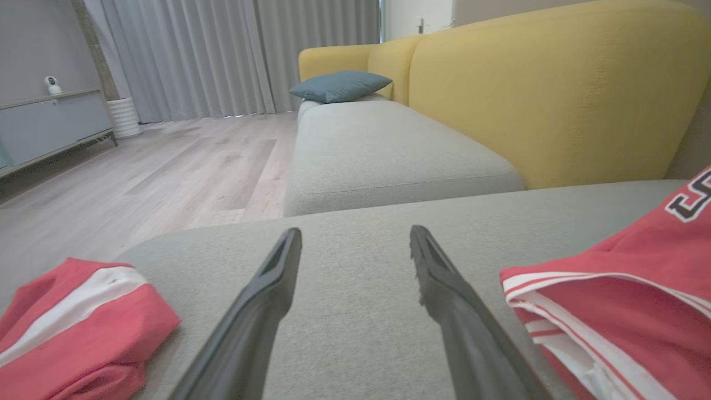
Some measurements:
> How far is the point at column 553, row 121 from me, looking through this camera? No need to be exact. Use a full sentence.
The depth of the point at column 553, row 121 is 59 centimetres.
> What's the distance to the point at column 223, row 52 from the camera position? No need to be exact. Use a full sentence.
From the look of it, the point at column 223, row 52 is 317 centimetres from the camera.
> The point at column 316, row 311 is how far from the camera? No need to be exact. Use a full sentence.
The camera depth at the point at column 316, row 311 is 25 centimetres.
